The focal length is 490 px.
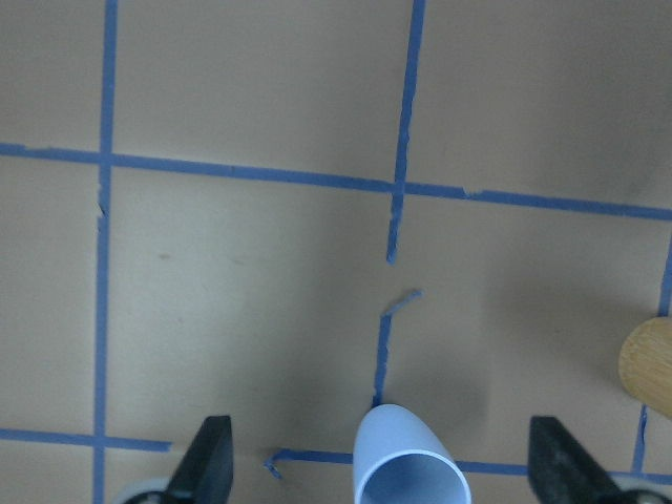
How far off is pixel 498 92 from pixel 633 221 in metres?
0.160

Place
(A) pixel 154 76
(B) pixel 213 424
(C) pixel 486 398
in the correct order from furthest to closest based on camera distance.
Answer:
(C) pixel 486 398 > (A) pixel 154 76 > (B) pixel 213 424

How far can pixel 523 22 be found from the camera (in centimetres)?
39.1

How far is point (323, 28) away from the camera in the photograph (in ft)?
1.271

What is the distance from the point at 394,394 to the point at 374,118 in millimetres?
236

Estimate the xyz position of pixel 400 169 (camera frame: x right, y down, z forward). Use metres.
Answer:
(0.051, -0.070, 0.403)

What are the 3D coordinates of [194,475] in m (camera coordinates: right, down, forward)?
(-0.034, 0.052, 0.113)

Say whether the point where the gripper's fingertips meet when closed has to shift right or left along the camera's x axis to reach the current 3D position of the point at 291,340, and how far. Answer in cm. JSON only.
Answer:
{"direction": "left", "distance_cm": 5.3}

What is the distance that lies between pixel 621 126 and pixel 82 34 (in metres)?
0.442

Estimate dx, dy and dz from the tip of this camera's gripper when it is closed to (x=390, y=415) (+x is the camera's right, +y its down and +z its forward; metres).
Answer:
(0.029, 0.074, 0.236)

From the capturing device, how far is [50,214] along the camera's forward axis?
0.398 meters

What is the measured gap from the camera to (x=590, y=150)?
40.6 centimetres

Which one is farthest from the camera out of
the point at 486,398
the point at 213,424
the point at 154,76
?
the point at 486,398

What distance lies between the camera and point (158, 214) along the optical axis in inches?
15.79

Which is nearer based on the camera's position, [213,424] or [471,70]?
[213,424]

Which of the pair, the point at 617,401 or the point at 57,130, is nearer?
the point at 57,130

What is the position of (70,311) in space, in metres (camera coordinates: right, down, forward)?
(-0.225, 0.048, 0.408)

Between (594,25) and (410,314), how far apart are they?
0.280 metres

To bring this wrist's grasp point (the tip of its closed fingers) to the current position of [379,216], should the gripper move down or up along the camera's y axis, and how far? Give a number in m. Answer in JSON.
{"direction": "up", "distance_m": 0.089}

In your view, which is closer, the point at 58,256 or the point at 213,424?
the point at 213,424

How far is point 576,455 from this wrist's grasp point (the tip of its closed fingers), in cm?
6.2

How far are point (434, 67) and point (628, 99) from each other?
0.539ft

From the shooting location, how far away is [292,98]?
15.49 inches

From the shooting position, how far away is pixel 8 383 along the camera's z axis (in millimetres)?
414

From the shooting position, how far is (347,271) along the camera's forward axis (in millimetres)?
412

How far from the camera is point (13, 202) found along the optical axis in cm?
39.6

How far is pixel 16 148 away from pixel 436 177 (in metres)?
0.342
